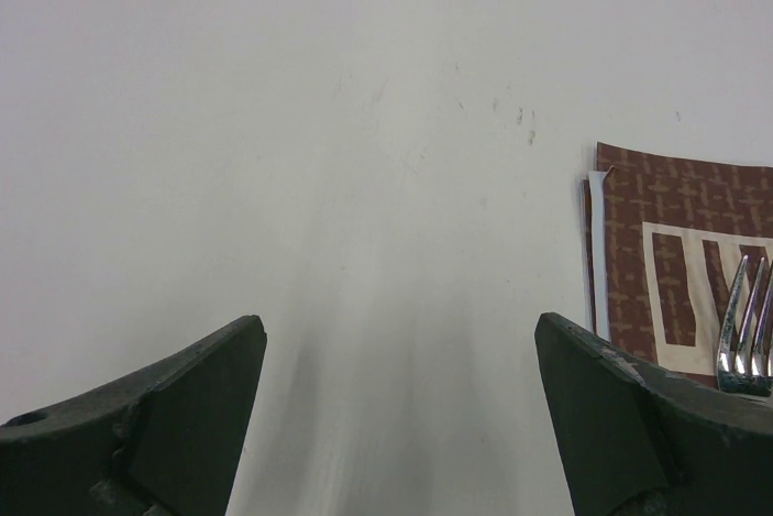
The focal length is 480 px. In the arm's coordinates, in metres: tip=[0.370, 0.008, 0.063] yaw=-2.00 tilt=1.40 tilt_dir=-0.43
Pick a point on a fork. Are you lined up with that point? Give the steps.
Fork: pixel (743, 363)
Going straight down, the gripper lands at: (399, 375)
Offset right in the image ≈ 0.146 m
Offset up in the image ≈ 0.004 m
Image right, in the arm's axes = (cos(yaw), sin(yaw)) = (cos(-2.00), sin(-2.00)) = (-0.416, -0.909)
Image up, in the arm's axes = (-sin(yaw), cos(yaw)) = (0.909, -0.416)
Move = offset right × image right + offset up × image up = 0.146 × (-0.416, -0.909) + 0.004 × (0.909, -0.416) = (-0.057, -0.134) m
Target = tip + move = (0.370, 0.008) + (-0.057, -0.134) = (0.313, -0.126) m
Distance to move = √((-0.057)² + (-0.134)²) = 0.146 m
Lined up (within 0.02 m)? 0.146 ≥ 0.02, so no
